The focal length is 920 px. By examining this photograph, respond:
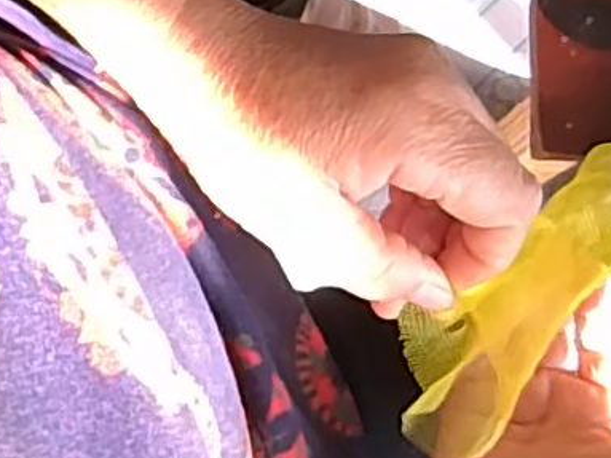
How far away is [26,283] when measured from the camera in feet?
0.717

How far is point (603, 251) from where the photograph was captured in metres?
0.362

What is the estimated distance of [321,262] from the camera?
0.882 ft

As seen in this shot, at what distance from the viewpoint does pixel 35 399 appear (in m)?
0.205

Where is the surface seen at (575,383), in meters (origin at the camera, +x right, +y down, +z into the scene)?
(0.111, 0.063, 0.388)

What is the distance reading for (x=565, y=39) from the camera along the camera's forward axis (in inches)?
15.96

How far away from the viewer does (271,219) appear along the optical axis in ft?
0.879

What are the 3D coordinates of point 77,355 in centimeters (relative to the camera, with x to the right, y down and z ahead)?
(-5.4, 3.0, 22.2)

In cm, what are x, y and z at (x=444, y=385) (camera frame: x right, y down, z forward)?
(4.7, 5.3, 32.1)

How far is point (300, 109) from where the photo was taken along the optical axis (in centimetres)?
24.6

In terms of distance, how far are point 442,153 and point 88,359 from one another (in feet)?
0.340

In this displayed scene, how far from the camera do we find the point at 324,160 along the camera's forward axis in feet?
0.816

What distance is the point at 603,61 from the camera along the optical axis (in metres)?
0.402

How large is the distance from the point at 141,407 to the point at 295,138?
8.0 cm

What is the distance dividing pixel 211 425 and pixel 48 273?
91 mm
